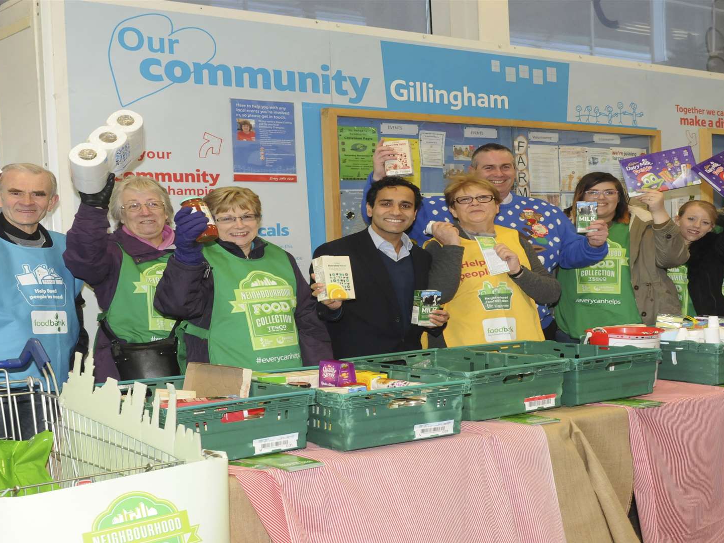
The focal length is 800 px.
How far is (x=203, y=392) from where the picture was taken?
2.30 meters

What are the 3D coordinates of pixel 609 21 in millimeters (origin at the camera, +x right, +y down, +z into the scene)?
(2106, -2132, 6827)

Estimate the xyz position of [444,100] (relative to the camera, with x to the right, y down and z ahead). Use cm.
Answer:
(50, -104, 489)

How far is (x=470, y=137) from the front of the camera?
499cm

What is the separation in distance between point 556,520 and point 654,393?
2.48 feet

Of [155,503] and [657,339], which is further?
[657,339]

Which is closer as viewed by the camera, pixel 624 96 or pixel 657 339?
pixel 657 339

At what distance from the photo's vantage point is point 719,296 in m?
4.68

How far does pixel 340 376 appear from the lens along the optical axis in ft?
7.66

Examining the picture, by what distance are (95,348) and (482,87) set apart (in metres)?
3.00

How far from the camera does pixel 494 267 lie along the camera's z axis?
3192 mm

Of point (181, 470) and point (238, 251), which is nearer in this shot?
point (181, 470)

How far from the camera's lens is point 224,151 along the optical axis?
13.4ft

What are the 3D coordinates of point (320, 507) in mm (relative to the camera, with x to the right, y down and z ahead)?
(-102, 571, 1952)

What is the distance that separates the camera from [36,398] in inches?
113

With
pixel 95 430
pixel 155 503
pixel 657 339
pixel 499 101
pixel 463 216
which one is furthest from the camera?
pixel 499 101

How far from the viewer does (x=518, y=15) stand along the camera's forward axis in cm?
630

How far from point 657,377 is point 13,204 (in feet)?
8.27

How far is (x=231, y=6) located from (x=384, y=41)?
118 cm

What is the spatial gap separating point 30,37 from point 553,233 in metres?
2.65

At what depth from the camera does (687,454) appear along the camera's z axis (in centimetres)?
261

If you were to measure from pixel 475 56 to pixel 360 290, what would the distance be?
91.3 inches

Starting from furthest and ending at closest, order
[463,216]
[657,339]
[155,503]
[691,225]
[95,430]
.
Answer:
1. [691,225]
2. [463,216]
3. [657,339]
4. [95,430]
5. [155,503]
